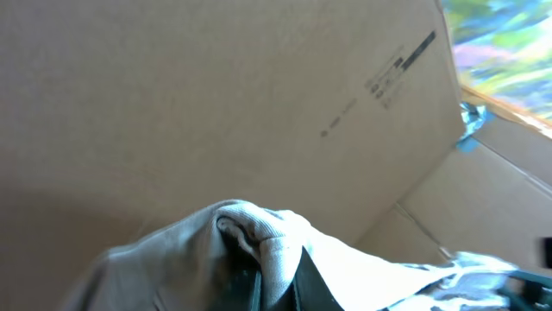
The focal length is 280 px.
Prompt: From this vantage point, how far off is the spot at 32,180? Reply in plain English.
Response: The camera is 0.256 m from the spot at 32,180.

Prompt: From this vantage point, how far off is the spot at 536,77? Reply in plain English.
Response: The camera is 0.777 m from the spot at 536,77.

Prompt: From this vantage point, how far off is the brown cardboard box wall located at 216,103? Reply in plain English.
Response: The camera is 0.303 m from the brown cardboard box wall located at 216,103.

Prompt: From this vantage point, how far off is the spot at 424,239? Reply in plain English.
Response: The camera is 0.861 m from the spot at 424,239.

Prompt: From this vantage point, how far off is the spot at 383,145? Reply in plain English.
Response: The camera is 0.587 m from the spot at 383,145.

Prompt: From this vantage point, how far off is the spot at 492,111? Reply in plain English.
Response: The camera is 0.822 m from the spot at 492,111.

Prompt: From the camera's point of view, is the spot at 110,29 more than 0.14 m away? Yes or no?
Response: Yes.

